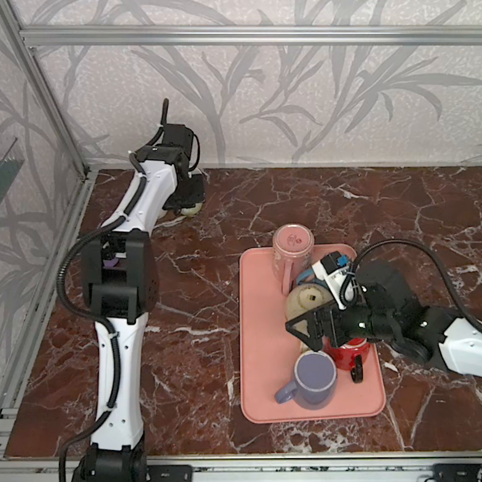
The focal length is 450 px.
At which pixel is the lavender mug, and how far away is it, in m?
(312, 385), 0.778 m
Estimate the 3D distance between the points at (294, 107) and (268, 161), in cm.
19.2
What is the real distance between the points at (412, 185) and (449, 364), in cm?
67.0
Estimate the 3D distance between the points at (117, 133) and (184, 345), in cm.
60.1
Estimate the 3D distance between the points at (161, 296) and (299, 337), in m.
0.371
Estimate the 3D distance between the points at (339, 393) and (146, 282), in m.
0.445
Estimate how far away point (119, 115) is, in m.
1.152
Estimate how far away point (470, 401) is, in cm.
85.1
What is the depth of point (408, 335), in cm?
64.0
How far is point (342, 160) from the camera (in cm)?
127.9
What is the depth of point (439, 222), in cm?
112.7
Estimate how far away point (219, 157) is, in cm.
126.2
